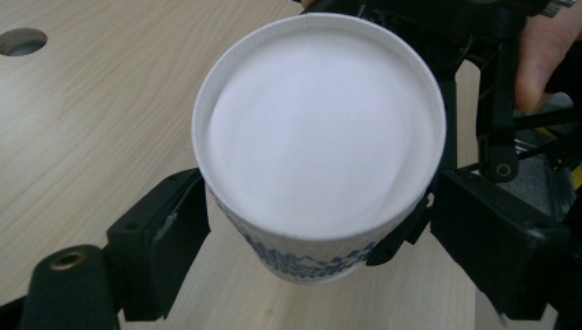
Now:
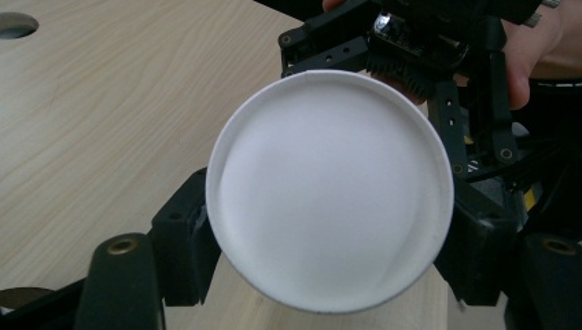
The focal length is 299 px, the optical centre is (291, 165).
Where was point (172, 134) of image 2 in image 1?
[178, 140]
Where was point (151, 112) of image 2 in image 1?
[157, 118]
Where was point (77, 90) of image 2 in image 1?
[85, 101]
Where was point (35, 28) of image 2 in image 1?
[44, 41]
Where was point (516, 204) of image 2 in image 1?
[562, 181]
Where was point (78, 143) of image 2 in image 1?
[87, 156]
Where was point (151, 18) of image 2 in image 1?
[155, 19]
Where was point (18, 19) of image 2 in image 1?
[28, 35]
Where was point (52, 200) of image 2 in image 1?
[64, 215]
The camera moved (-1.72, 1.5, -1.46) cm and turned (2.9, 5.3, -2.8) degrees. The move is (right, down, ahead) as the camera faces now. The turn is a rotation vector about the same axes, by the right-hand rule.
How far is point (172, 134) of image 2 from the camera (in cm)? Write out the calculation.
Same point in image 1: (178, 140)
Lens distortion: small
Without the rotation = (178, 140) rotated by (-2.9, -5.3, 2.8) degrees = (147, 148)
Disparity in x = 147 - 172 = -25 px
Pixels from centre = 147 - 291 = -144 px
Depth = (focal length · move right - pixels from centre · move ahead) / disparity = (299 · (-1.72) - (-144) · (-1.46)) / (-25) = (-514.28 - 210.24) / (-25) = -724.52 / (-25) = 29.0 cm
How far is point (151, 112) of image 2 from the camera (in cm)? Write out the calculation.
Same point in image 1: (157, 118)
Lens distortion: small
Without the rotation = (157, 118) rotated by (-2.9, -5.3, 2.8) degrees = (126, 124)
Disparity in x = 126 - 151 = -25 px
Pixels from centre = 126 - 291 = -165 px
Depth = (focal length · move right - pixels from centre · move ahead) / disparity = (299 · (-1.72) - (-165) · (-1.46)) / (-25) = (-514.28 - 240.9) / (-25) = -755.18 / (-25) = 30.2 cm
